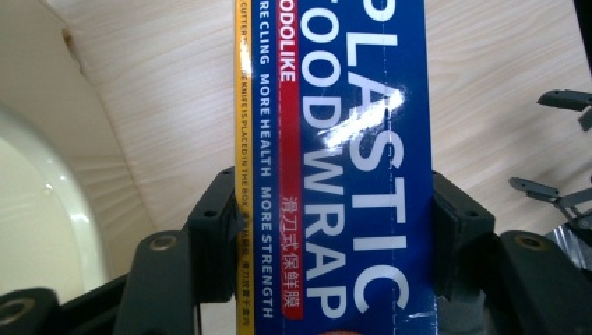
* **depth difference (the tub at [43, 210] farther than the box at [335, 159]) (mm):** 180
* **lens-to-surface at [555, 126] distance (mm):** 392
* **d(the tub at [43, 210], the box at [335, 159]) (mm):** 297
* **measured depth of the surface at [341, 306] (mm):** 81
